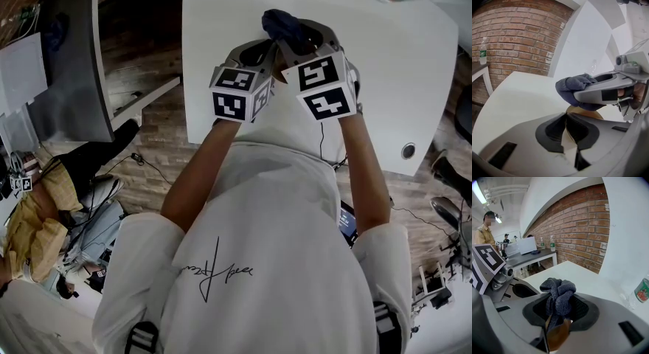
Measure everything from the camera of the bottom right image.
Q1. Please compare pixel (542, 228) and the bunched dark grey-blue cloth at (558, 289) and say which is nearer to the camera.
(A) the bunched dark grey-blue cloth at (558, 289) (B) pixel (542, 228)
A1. A

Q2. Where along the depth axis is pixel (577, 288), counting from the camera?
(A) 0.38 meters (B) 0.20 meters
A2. B

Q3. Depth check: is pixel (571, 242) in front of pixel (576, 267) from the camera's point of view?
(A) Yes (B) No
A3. B

